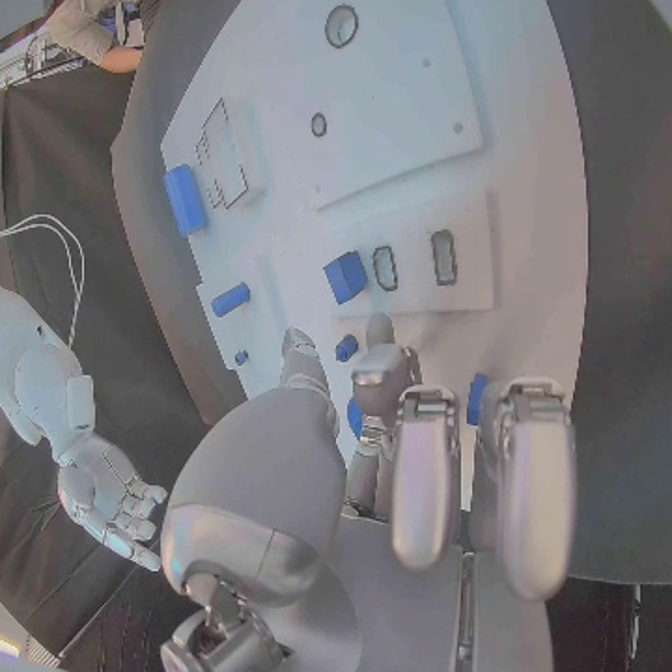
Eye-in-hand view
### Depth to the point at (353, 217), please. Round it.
about 16 centimeters

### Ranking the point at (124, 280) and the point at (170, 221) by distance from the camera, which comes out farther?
the point at (124, 280)

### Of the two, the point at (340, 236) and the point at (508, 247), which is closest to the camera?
the point at (508, 247)

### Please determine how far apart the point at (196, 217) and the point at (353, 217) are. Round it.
about 19 centimeters

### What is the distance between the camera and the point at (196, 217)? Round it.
about 25 centimeters

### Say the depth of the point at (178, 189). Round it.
about 23 centimeters

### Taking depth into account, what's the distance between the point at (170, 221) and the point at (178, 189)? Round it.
about 13 centimeters

